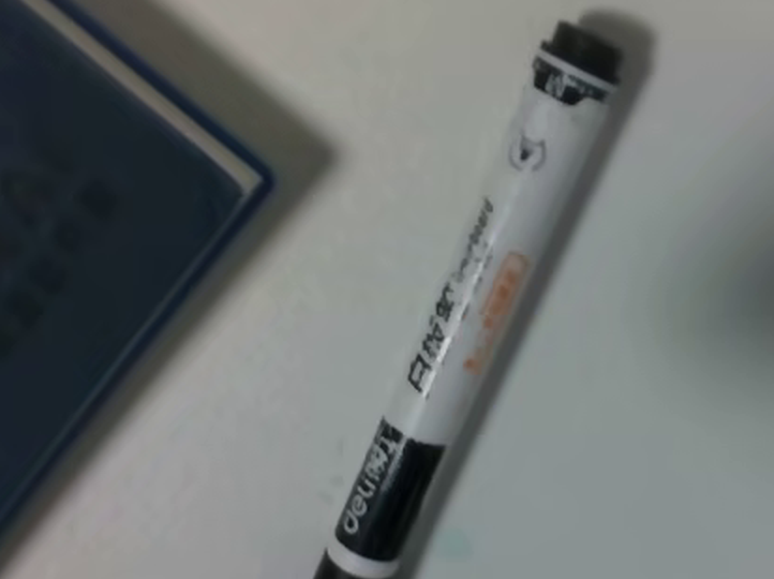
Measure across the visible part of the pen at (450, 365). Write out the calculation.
True size ≈ 1.4 cm
Endpoints: (416, 350), (485, 380)
Apparent size = √((485 − 416)² + (380 − 350)²) = 75 px
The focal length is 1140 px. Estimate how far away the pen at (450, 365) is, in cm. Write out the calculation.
Depth = focal length × true size ÷ apparent size = 1140 × 1.4 ÷ 75 = 21.3 cm
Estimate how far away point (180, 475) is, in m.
0.24
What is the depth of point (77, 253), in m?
0.20
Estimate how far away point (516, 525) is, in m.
0.24
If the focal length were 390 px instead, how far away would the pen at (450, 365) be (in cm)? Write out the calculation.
Depth = focal length × true size ÷ apparent size = 390 × 1.4 ÷ 75 = 7.3 cm
